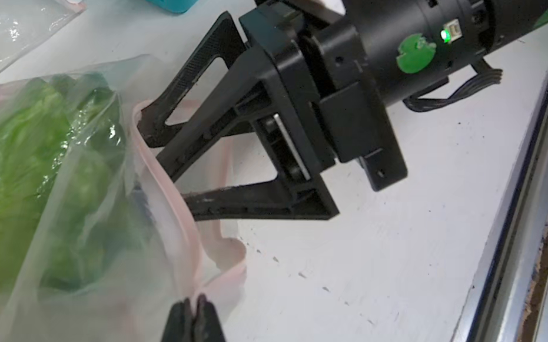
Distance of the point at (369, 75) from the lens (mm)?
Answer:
149
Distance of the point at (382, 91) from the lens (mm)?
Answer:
169
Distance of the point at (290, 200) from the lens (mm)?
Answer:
174
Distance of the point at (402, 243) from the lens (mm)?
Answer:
307
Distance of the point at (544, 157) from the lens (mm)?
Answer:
357
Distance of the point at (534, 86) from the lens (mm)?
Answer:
389
